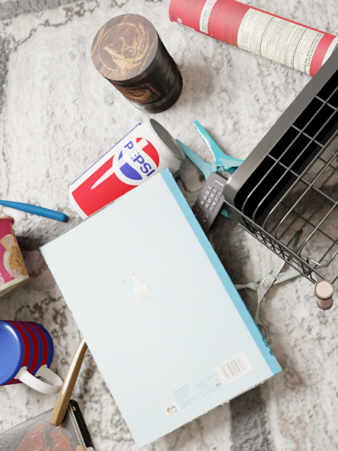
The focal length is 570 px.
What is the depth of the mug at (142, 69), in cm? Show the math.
Endpoints: (108, 20), (162, 111)
Physical size ≈ 12.8 cm
Size in the image = √((162 − 108)² + (111 − 20)²) = 106 px
Depth = focal length × physical size ÷ size in the image = 570 × 12.8 ÷ 106 = 68.8 cm
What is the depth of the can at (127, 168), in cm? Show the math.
Endpoints: (70, 200), (174, 138)
Physical size ≈ 14.2 cm
Size in the image = √((174 − 70)² + (200 − 138)²) = 121 px
Depth = focal length × physical size ÷ size in the image = 570 × 14.2 ÷ 121 = 66.9 cm
